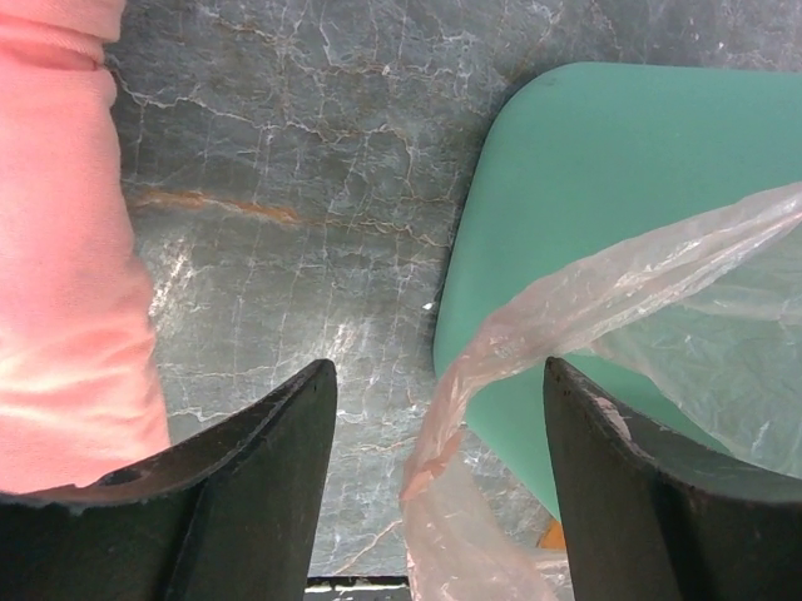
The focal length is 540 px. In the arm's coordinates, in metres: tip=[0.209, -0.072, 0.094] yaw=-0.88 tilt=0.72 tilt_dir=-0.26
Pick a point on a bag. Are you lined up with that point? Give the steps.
Bag: at (781, 306)
Where the gripper would land if lowered vertically: (309, 266)
Gap right in the image ≈ 0.064 m
Gap up in the image ≈ 0.024 m (measured parallel to the ground, though from here the point appears below the landing spot)
Image right, in the arm's axes = (cos(yaw), sin(yaw)) = (cos(-0.88), sin(-0.88)) = (0.637, -0.771)
Image up, in the arm's axes = (-sin(yaw), cos(yaw)) = (0.771, 0.637)
Move = gap right × image right + gap up × image up = 0.064 × (0.637, -0.771) + 0.024 × (0.771, 0.637) = (0.059, -0.034) m
Goal = tip + move = (0.209, -0.072) + (0.059, -0.034) = (0.268, -0.106) m
Length of the move = √(0.059² + (-0.034)²) = 0.068 m
Lined up (within 0.02 m)? 0.068 ≥ 0.02, so no
